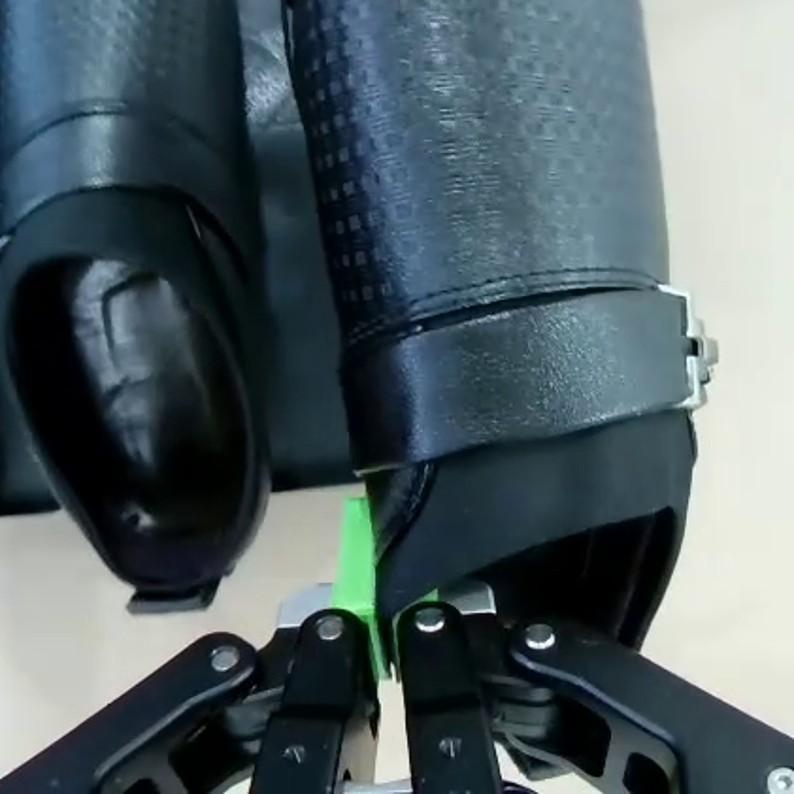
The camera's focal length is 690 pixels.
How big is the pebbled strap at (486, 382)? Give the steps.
Physical span ~ 6.2 cm
Edges: (348, 411), (703, 337)
Apparent span = sqrt((703 - 348)**2 + (411 - 337)**2) = 363 px
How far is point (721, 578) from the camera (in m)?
0.370
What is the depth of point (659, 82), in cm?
34.0
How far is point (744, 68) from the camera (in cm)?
34.4
